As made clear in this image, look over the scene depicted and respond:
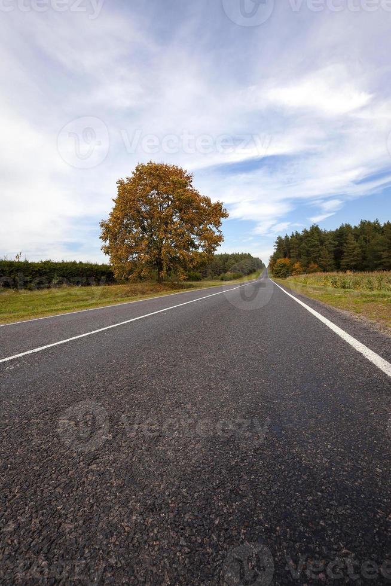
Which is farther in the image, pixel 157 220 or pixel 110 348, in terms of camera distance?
pixel 157 220

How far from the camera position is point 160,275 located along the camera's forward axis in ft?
80.6

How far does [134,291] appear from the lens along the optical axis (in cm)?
1941

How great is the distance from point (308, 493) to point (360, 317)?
230 inches

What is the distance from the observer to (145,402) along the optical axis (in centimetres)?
237

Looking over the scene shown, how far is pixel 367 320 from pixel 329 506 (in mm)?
5481

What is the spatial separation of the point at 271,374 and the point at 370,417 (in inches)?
40.6

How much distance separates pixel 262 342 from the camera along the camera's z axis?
13.9 feet

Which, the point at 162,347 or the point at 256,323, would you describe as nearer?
the point at 162,347

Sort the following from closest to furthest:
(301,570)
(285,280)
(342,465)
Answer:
1. (301,570)
2. (342,465)
3. (285,280)

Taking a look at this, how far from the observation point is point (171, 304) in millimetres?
10469

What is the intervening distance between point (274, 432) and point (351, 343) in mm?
2754

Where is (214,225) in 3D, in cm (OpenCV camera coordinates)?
(179, -621, 2542)

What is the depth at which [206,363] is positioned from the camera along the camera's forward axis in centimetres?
334

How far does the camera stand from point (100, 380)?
9.53 ft

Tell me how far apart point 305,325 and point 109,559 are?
511cm

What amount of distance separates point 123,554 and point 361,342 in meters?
4.02

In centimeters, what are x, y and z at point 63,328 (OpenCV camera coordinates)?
(-295, 79, 616)

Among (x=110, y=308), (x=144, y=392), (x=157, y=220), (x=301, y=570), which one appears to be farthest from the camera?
(x=157, y=220)

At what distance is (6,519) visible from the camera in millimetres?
1244

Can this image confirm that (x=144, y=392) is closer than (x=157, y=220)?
Yes

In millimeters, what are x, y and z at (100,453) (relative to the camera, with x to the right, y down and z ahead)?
(-582, 986, 1692)

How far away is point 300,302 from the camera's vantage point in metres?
9.93
